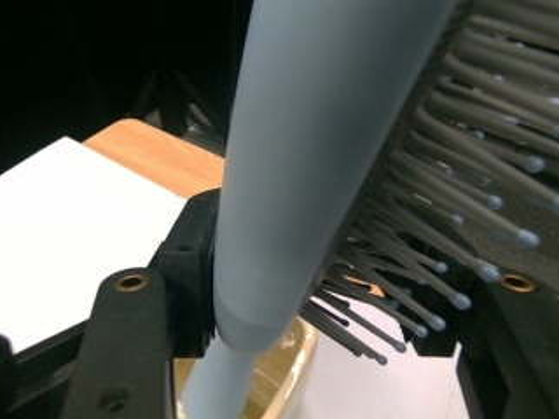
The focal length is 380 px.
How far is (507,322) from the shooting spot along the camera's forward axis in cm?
6.2

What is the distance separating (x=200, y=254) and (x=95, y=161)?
0.443m

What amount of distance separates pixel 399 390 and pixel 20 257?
1.183 feet

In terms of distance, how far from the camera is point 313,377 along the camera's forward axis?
0.294 metres

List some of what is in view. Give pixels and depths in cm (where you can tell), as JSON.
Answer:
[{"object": "cup", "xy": [285, 374]}, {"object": "hairbrush", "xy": [311, 131], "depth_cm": 5.0}]

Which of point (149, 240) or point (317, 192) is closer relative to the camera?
point (317, 192)

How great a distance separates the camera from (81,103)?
3.934 ft

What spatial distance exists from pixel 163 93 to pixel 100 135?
3.282ft

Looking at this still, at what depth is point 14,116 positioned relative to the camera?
100.4cm

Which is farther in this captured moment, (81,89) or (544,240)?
(544,240)

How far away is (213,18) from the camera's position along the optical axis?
49.28 inches

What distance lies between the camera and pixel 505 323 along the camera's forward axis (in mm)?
62

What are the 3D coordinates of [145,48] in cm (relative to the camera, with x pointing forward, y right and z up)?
(134.5, -47.9, 58.0)

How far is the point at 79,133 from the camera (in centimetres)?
123.8

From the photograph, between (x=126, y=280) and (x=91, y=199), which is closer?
(x=126, y=280)

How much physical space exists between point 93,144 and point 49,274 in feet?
0.748

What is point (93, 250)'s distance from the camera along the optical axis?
368mm

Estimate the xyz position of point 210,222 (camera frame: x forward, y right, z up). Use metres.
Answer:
(0.088, -0.016, -0.003)
